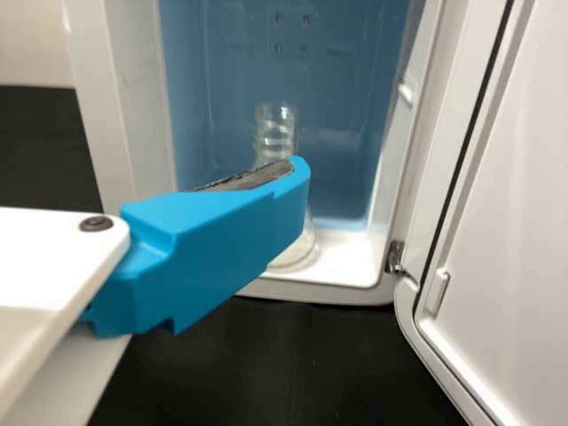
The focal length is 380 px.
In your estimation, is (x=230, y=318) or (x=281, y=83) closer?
(x=230, y=318)

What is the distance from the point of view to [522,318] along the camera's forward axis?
0.215 metres

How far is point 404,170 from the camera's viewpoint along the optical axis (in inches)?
11.08

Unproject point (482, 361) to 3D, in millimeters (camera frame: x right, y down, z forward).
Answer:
(128, 94, 248)

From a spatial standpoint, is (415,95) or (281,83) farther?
(281,83)

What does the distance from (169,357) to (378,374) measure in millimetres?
162

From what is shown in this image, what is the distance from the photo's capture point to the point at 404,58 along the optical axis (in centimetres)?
30.2

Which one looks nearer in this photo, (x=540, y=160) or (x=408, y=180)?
(x=540, y=160)

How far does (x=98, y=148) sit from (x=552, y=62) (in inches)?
11.48

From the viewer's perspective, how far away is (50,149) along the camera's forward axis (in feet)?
2.114

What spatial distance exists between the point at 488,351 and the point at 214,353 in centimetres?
19.5

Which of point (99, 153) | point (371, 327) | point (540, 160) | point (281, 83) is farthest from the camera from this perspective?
point (281, 83)

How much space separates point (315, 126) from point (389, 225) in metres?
0.212

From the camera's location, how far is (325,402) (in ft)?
0.905

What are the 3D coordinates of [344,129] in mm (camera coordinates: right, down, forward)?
(79, -104, 477)

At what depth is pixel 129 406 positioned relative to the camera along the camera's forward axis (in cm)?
26.9

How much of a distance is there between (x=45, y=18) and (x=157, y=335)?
0.897 m

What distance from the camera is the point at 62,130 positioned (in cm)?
71.7

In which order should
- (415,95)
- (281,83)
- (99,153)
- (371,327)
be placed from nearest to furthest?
(415,95) < (99,153) < (371,327) < (281,83)

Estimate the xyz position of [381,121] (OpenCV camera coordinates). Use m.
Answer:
(0.100, -0.092, 0.384)

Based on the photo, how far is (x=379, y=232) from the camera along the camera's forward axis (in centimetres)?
34.0

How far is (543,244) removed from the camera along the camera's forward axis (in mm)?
197

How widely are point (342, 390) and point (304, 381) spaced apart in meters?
0.028
